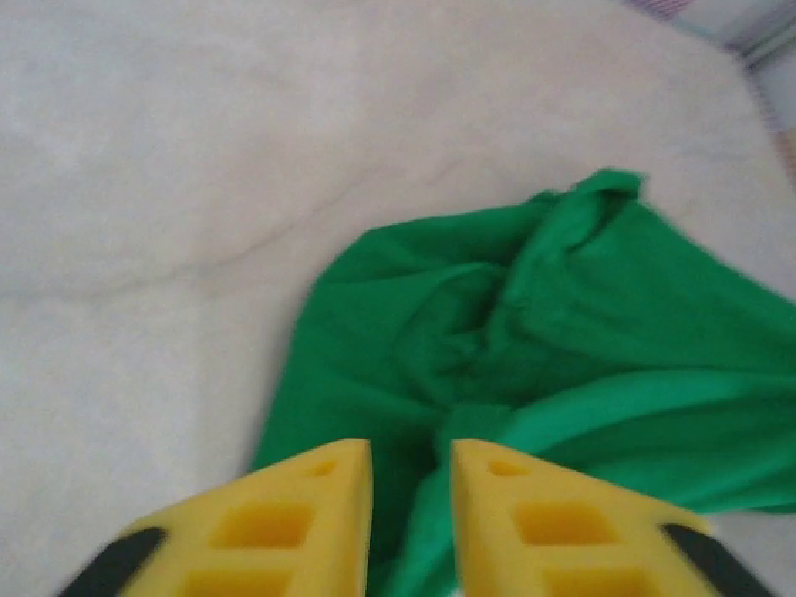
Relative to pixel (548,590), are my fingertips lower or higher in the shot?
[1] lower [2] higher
2
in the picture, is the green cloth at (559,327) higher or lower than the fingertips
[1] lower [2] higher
2
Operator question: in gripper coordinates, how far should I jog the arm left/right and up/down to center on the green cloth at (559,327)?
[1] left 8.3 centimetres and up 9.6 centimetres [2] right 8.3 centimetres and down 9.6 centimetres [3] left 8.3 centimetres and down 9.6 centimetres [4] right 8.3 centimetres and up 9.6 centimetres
2
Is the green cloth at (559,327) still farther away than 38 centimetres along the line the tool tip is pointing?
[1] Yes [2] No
2
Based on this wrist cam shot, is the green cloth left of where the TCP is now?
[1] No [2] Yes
1
